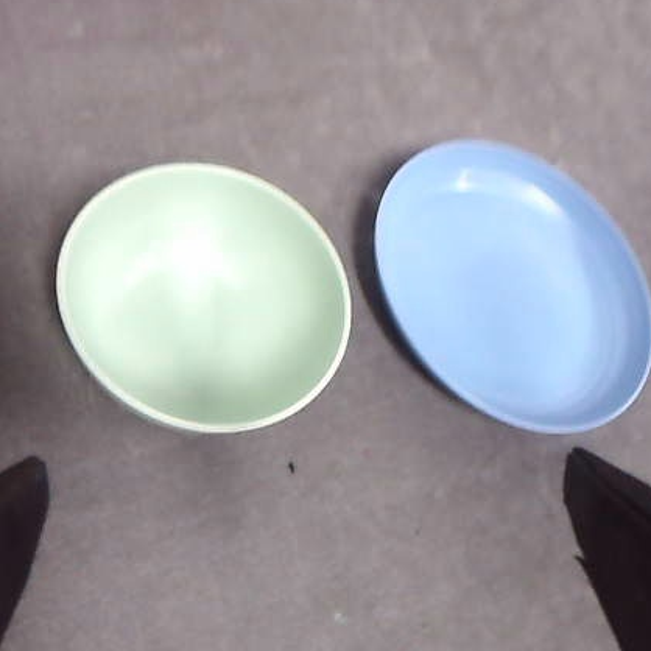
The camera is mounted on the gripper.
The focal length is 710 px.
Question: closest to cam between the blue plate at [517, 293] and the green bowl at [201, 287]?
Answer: green bowl

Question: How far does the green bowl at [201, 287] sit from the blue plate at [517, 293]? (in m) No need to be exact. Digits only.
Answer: 0.21

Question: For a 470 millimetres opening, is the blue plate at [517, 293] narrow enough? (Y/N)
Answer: Y

